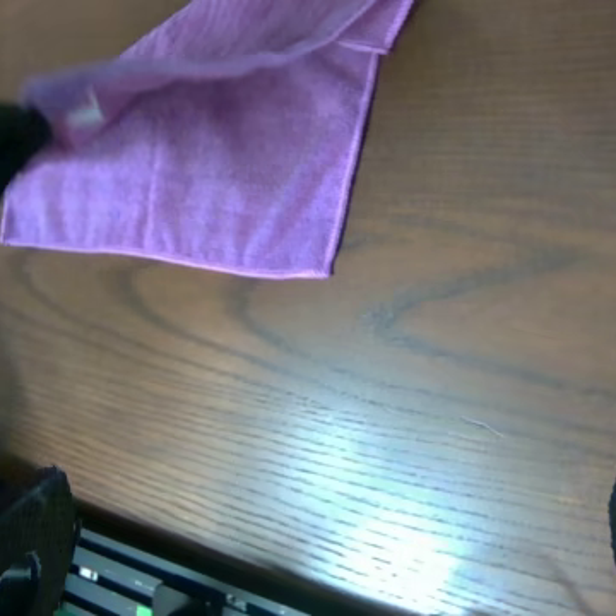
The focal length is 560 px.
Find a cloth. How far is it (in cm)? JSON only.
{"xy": [192, 173], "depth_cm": 36.6}
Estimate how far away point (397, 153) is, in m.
0.31
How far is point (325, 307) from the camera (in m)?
0.32
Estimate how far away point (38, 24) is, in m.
0.43
